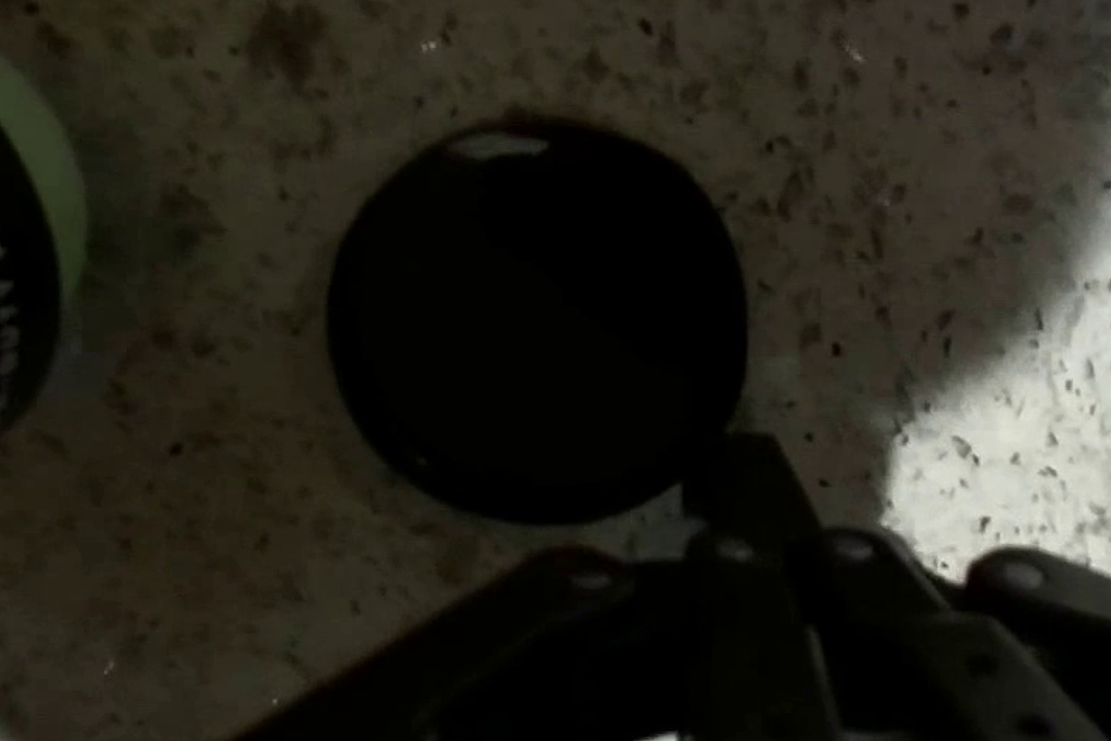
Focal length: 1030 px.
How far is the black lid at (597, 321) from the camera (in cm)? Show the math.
Physical size: about 7.6 cm
Edges: (327, 321), (747, 321)
Size in the image = 747 - 327 = 420 px
Depth = focal length * physical size / size in the image = 1030 * 7.6 / 420 = 18.6 cm
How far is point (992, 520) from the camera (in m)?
0.199
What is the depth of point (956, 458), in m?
0.195
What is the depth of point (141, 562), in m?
0.226
